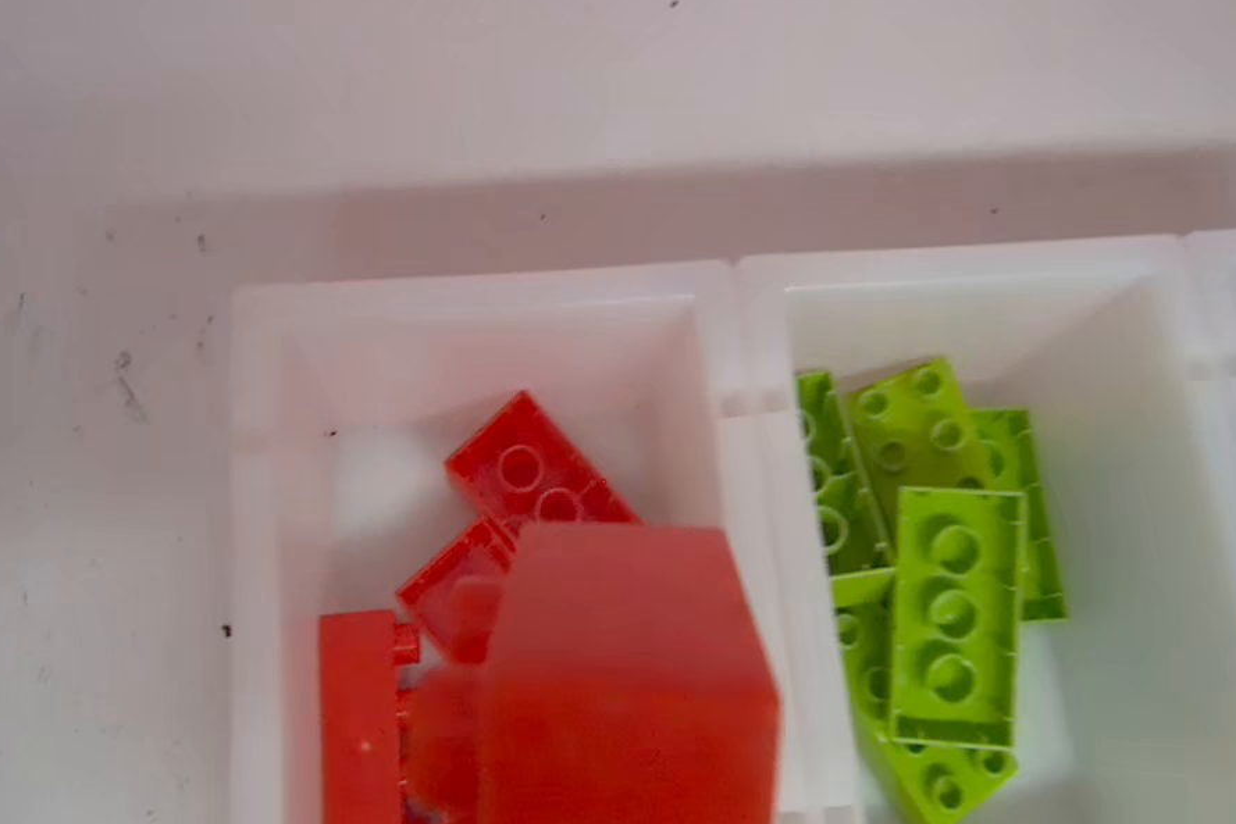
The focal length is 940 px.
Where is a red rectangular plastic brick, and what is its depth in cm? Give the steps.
Location: (520, 473)
Edges: (498, 528), (580, 454)
Size in the image = sqrt((580 - 498)**2 + (528 - 454)**2) = 110 px
Actual size ~ 3.1 cm
Distance = focal length * actual size / size in the image = 940 * 3.1 / 110 = 26.5 cm
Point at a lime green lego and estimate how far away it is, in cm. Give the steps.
Location: (955, 524)
Edges: (893, 615), (1020, 620)
Size in the image = sqrt((1020 - 893)**2 + (620 - 615)**2) = 127 px
Actual size ~ 3.3 cm
Distance = focal length * actual size / size in the image = 940 * 3.3 / 127 = 24.4 cm
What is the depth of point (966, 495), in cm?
24.9
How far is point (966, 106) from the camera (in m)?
0.348
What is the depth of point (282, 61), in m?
0.325
